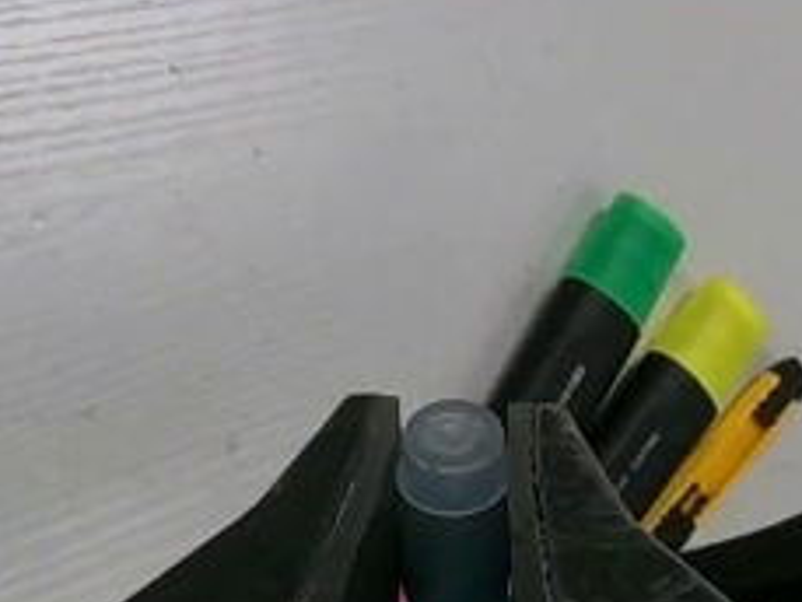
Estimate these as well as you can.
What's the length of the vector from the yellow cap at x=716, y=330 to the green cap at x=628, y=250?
3.6 cm
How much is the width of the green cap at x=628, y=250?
2.4 cm
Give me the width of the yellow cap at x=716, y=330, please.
2.7 cm
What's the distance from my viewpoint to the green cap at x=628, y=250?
37.2 cm
